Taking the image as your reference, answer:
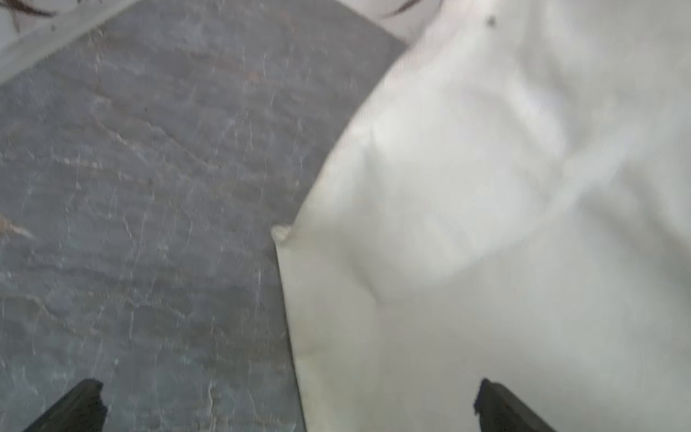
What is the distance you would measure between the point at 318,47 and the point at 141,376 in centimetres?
30.5

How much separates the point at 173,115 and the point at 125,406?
17.8 cm

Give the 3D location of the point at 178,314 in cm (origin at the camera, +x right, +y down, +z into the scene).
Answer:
(-9.3, 5.0, 19.8)

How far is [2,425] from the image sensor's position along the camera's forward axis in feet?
0.474

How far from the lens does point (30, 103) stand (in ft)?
0.693

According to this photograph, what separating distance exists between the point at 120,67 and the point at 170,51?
1.73 inches

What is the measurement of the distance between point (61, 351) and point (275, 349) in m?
0.108

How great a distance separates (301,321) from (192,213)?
0.093 metres

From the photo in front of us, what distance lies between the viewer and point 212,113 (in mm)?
270

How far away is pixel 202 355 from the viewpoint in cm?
19.3

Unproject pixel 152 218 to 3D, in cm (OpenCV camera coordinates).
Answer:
(-11.9, 0.2, 21.4)

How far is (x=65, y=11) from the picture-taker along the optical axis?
0.298 m

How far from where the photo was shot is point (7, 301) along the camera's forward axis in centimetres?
16.2

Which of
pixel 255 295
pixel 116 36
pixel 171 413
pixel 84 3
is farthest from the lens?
pixel 84 3

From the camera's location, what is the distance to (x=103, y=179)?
211mm

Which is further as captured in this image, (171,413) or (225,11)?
(225,11)

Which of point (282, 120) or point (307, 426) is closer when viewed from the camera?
point (307, 426)

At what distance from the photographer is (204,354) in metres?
0.194

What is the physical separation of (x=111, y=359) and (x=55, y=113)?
0.156 m

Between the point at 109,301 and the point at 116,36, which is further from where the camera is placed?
the point at 116,36

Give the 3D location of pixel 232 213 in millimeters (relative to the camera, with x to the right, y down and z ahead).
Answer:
(-76, -2, 240)

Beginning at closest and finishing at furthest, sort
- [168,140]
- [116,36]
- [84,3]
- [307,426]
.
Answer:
[307,426]
[168,140]
[116,36]
[84,3]

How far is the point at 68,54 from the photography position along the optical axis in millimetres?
239
